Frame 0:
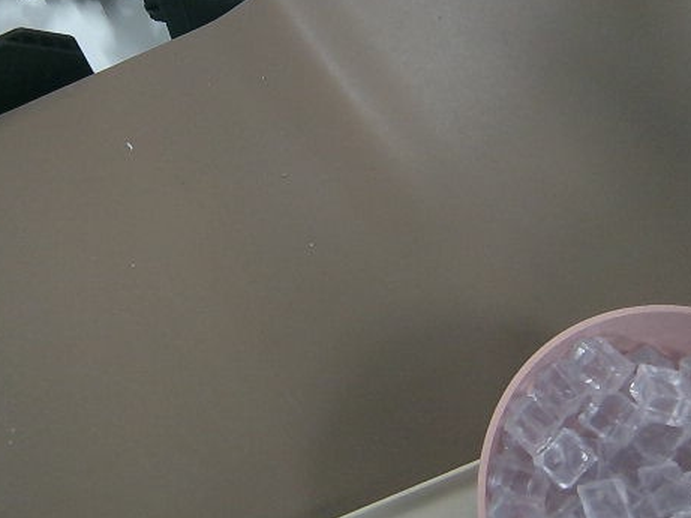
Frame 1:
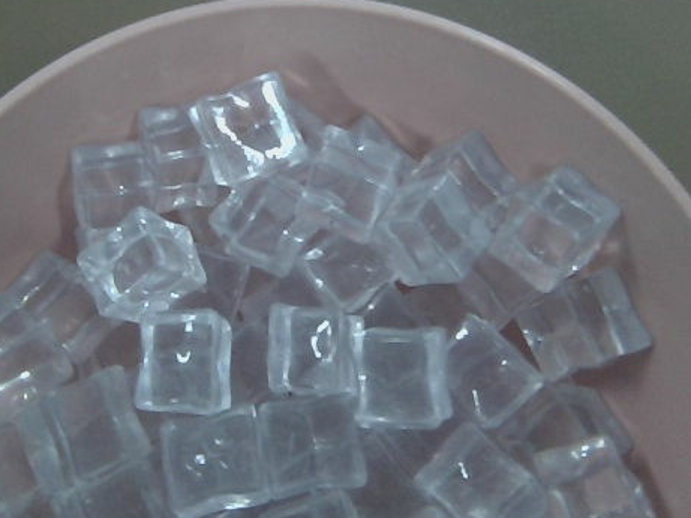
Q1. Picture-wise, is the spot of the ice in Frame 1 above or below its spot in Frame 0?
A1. above

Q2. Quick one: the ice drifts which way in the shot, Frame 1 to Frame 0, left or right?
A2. right

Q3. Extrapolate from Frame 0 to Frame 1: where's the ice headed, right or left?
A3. left

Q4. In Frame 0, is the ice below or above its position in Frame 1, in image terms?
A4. below

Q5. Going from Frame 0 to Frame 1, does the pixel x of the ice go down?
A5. yes

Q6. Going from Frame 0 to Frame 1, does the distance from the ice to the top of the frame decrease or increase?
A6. decrease

